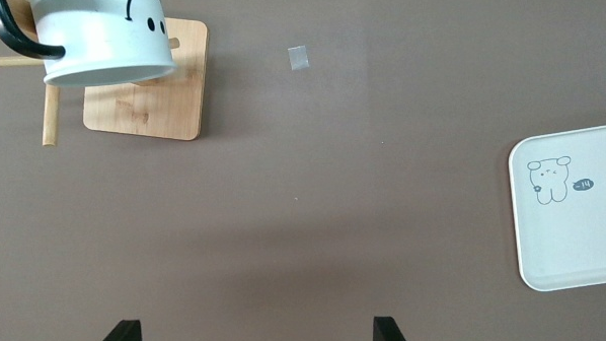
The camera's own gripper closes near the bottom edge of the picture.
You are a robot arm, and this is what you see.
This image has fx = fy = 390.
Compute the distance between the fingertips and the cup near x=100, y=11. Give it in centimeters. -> 22.3
